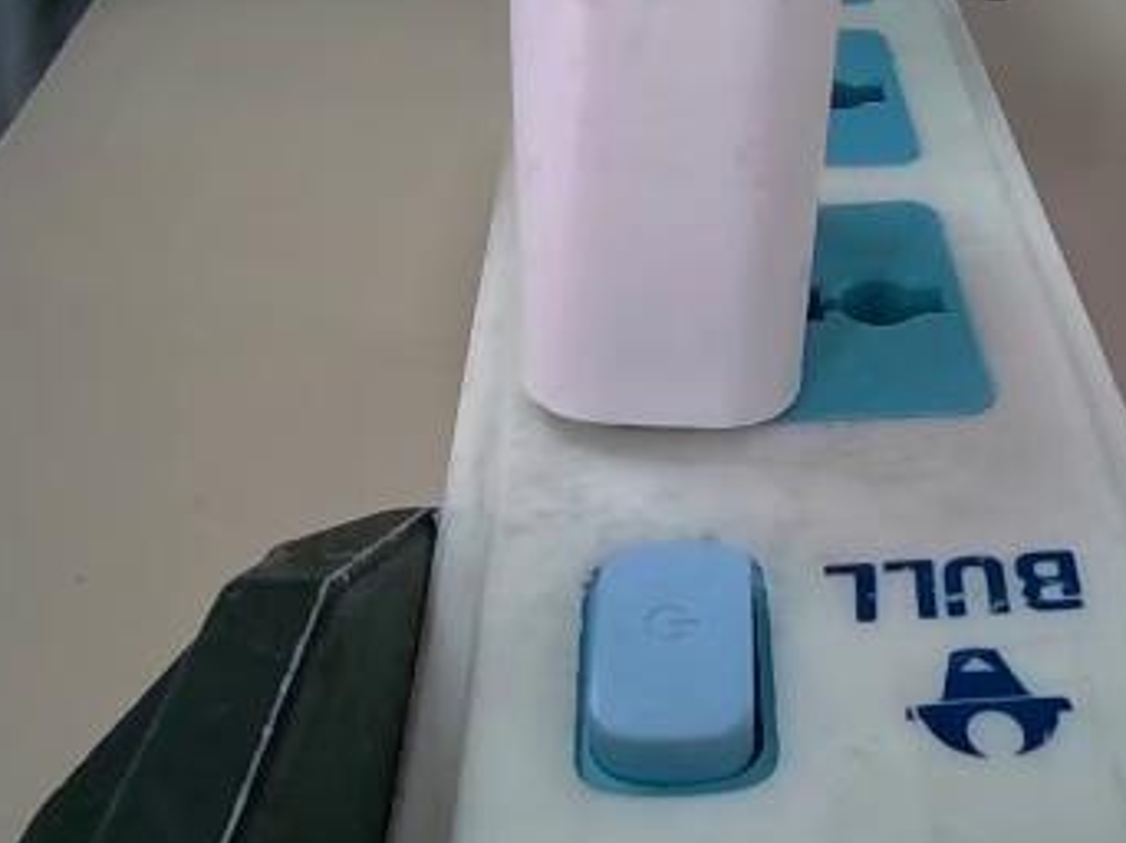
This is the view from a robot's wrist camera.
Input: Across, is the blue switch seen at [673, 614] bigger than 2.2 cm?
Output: No.
